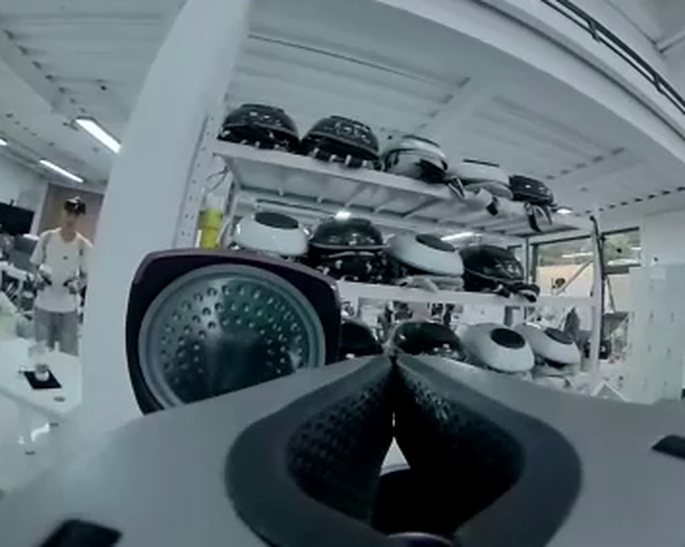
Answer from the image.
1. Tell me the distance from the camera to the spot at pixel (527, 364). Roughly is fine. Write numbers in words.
Four feet.
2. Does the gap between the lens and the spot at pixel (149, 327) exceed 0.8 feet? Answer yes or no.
Yes.
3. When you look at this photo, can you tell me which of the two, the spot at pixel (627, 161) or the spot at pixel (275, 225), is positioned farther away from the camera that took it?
The spot at pixel (627, 161).
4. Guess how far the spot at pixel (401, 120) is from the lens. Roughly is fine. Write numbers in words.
Eight feet.
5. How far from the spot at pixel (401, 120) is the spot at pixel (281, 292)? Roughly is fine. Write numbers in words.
Eight feet.
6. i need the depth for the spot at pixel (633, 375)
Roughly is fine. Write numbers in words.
Ten feet.
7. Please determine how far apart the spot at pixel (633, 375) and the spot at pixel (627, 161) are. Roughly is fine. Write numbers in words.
Ten feet.
